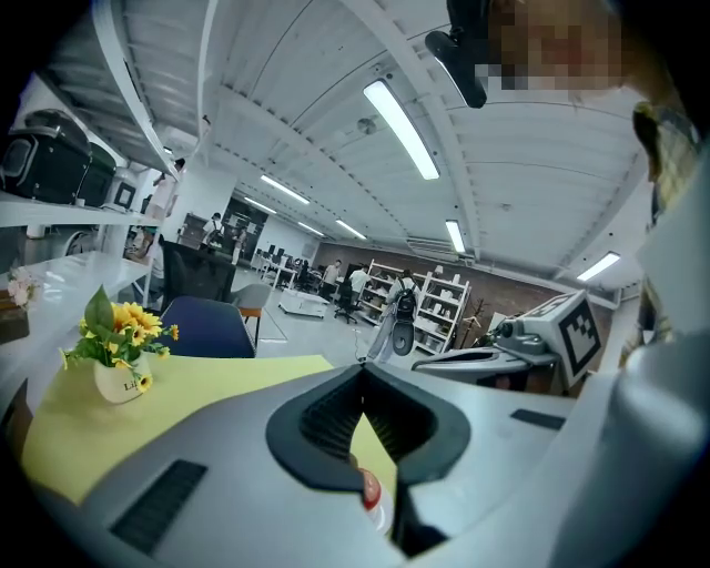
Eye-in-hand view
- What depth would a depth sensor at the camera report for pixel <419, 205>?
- 3.00 meters
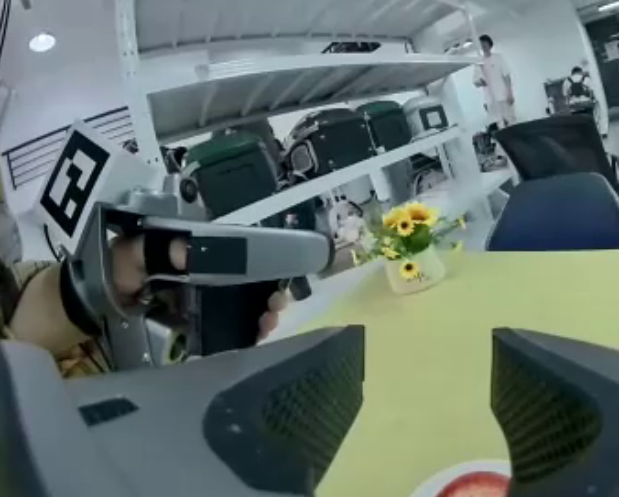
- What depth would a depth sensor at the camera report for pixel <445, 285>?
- 0.51 meters
